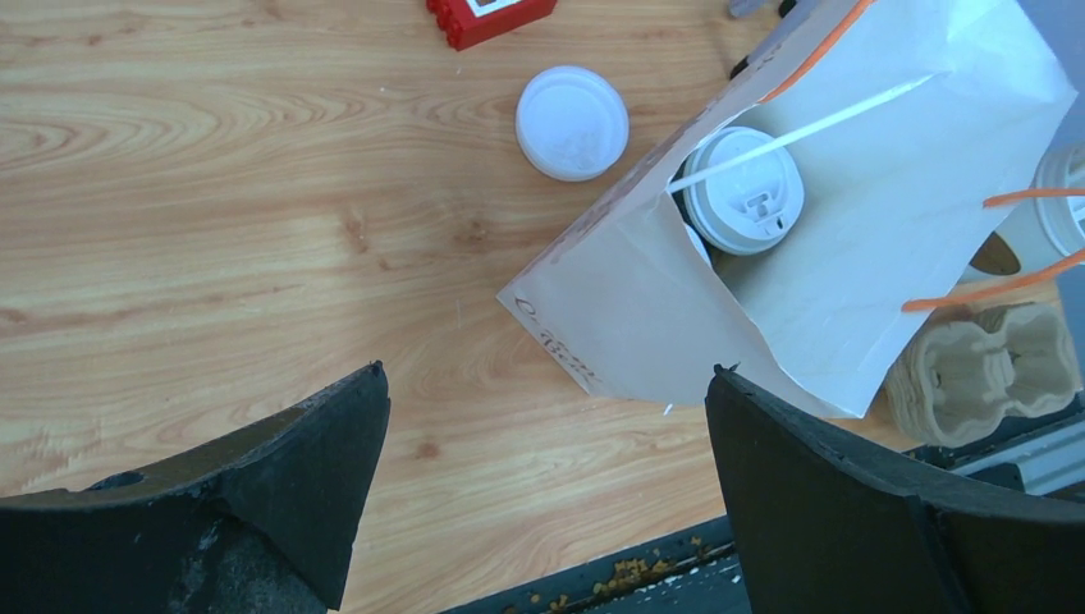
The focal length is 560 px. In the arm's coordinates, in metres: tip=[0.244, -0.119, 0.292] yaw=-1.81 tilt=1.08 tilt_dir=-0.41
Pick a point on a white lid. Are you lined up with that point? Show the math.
White lid: pixel (571, 109)
Where the gripper would land if it went straight down: (435, 394)
Gap right in the picture ≈ 0.095 m
Gap up in the picture ≈ 0.231 m
Picture right, in the arm's axes = (cos(yaw), sin(yaw)) = (cos(-1.81), sin(-1.81)) = (-0.237, -0.972)
Picture up, in the arm's axes = (-sin(yaw), cos(yaw)) = (0.972, -0.237)
Move = gap right × picture right + gap up × picture up = 0.095 × (-0.237, -0.972) + 0.231 × (0.972, -0.237) = (0.202, -0.147) m
New position = tip + move = (0.244, -0.119) + (0.202, -0.147) = (0.446, -0.266) m
Length of the move = √(0.202² + (-0.147)²) = 0.250 m
Lined up (within 0.02 m)? 0.250 ≥ 0.02, so no
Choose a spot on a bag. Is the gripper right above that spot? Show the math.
Bag: pixel (947, 101)
Where the gripper would land if it went straight down: (435, 394)
Gap right in the picture ≈ 0.238 m
Gap up in the picture ≈ 0.155 m
Picture right, in the arm's axes = (cos(yaw), sin(yaw)) = (cos(-1.81), sin(-1.81)) = (-0.237, -0.972)
Picture up, in the arm's axes = (-sin(yaw), cos(yaw)) = (0.972, -0.237)
Move = gap right × picture right + gap up × picture up = 0.238 × (-0.237, -0.972) + 0.155 × (0.972, -0.237) = (0.094, -0.268) m
New position = tip + move = (0.244, -0.119) + (0.094, -0.268) = (0.338, -0.387) m
Length of the move = √(0.094² + (-0.268)²) = 0.284 m
Lined up (within 0.02 m)? 0.284 ≥ 0.02, so no
